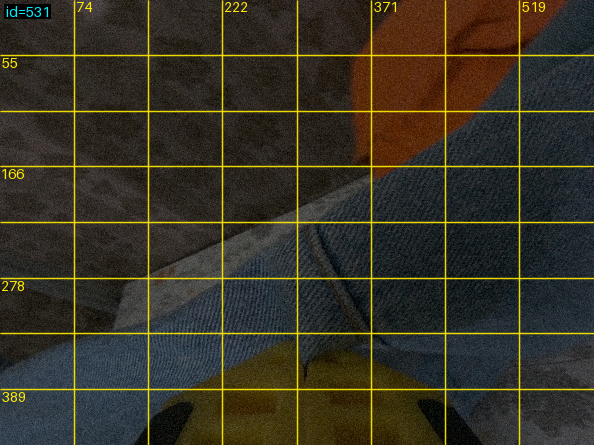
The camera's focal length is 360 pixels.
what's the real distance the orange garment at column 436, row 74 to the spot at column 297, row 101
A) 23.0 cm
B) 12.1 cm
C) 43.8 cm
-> A
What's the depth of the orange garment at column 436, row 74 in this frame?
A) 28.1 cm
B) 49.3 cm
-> A
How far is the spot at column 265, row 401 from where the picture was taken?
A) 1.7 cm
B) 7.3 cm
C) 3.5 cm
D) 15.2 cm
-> B
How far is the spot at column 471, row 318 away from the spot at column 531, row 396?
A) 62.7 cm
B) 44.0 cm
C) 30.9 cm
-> C
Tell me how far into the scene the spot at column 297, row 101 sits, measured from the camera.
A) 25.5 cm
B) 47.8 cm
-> B
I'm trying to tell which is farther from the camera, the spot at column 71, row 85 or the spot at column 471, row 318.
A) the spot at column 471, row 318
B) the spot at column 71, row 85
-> B
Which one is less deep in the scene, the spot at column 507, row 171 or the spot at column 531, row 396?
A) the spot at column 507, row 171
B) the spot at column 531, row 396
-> A
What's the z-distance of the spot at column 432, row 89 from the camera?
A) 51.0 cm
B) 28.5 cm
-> B
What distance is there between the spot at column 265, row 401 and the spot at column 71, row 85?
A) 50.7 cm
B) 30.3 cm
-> A
